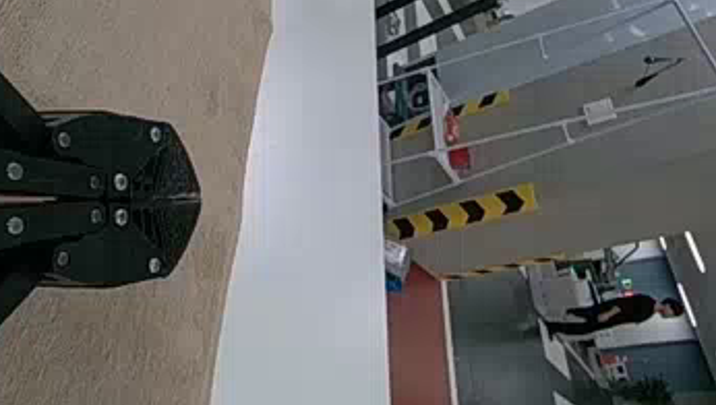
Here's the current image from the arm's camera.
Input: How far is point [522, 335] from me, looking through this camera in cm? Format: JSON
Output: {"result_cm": 506}
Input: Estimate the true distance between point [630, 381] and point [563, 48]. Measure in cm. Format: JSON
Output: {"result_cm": 1262}
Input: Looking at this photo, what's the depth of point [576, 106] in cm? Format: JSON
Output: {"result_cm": 219}
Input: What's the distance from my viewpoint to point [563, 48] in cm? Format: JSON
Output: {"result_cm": 235}
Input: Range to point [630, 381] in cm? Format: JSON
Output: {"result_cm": 1193}
